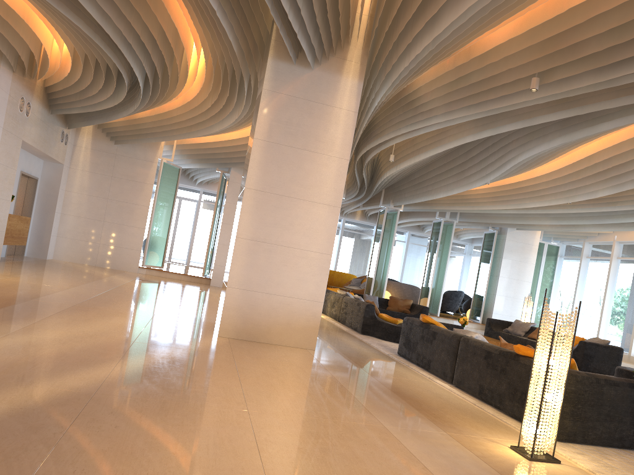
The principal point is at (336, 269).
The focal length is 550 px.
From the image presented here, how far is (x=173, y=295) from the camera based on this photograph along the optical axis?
1110 centimetres

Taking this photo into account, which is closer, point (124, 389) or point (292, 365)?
point (124, 389)

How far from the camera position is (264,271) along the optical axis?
690cm

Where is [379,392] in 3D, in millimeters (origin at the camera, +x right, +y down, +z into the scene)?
(407, 1161, 5168)

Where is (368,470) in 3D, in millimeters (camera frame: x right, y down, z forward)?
(179, 1108, 3011)

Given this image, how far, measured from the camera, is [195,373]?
4.58m

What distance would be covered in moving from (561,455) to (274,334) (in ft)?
12.6

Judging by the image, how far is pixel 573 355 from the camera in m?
10.7

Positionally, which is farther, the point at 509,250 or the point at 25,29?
the point at 509,250

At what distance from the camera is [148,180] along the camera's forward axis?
15.9 m

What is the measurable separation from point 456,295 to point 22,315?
17714 mm

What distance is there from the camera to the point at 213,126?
1164cm

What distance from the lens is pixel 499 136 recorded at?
9575 millimetres

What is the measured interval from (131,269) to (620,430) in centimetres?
1408

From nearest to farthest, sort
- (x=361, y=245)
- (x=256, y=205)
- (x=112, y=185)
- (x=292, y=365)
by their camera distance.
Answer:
(x=292, y=365) → (x=256, y=205) → (x=112, y=185) → (x=361, y=245)

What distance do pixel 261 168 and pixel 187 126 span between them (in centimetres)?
656

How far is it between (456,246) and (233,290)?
20.7 metres

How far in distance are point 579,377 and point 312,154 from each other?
4142 mm

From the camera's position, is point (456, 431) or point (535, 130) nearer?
point (456, 431)

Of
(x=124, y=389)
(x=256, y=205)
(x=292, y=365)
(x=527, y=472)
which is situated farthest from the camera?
(x=256, y=205)

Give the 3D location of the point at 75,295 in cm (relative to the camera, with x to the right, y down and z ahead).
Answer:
(-394, 40, 832)

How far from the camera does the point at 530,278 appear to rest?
18.6 metres

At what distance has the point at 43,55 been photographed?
11.5 m
